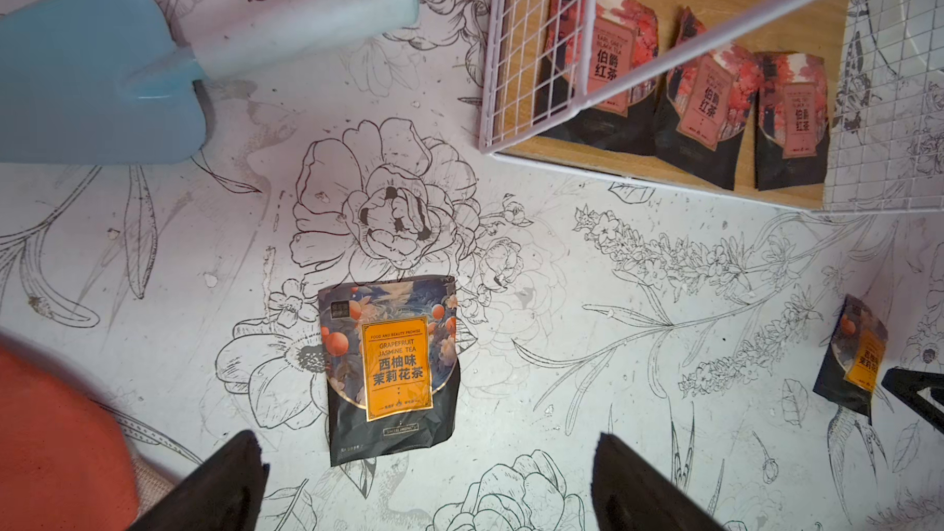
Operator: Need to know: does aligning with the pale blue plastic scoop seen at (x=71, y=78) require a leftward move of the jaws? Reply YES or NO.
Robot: YES.
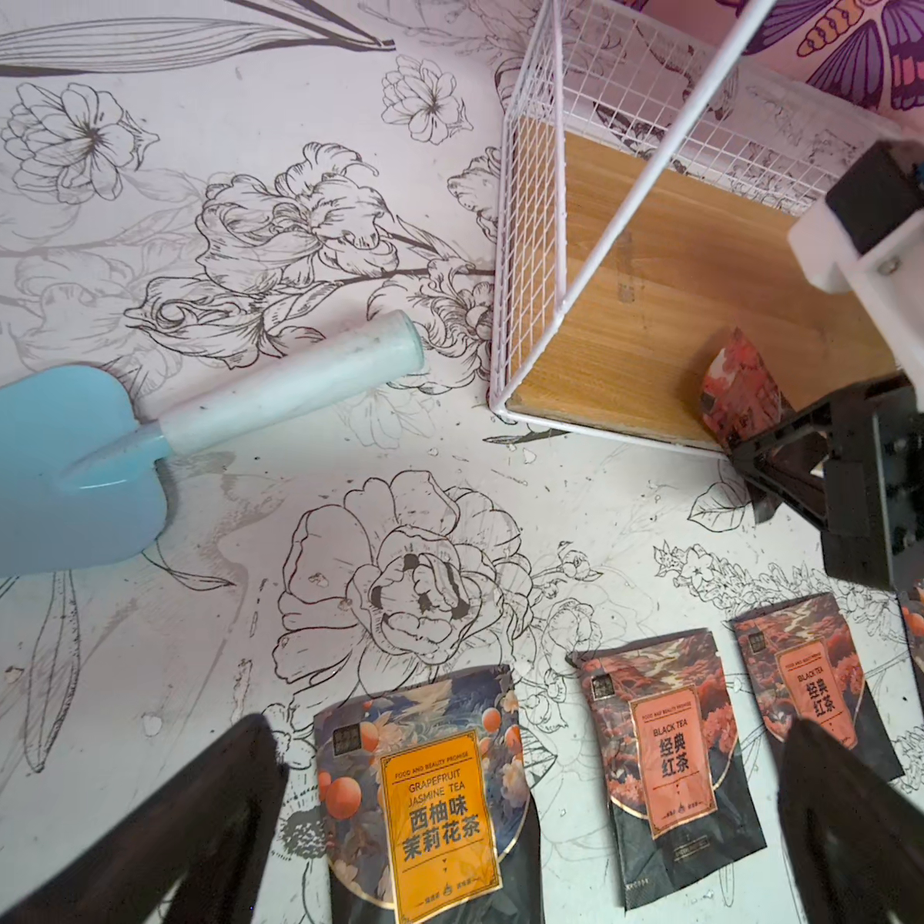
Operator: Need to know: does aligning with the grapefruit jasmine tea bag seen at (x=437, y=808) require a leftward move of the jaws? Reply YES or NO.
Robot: YES.
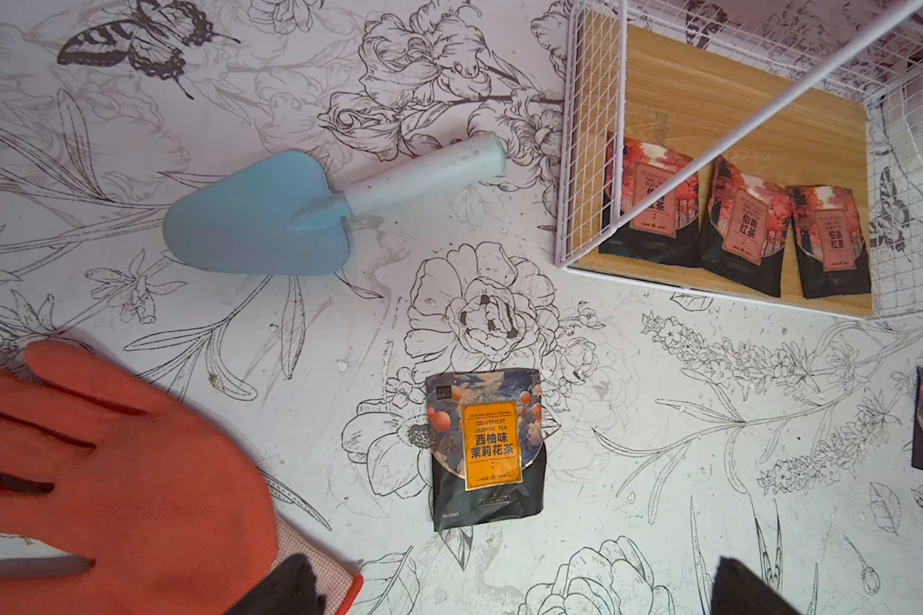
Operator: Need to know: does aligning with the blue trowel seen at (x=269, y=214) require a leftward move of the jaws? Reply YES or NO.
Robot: YES.
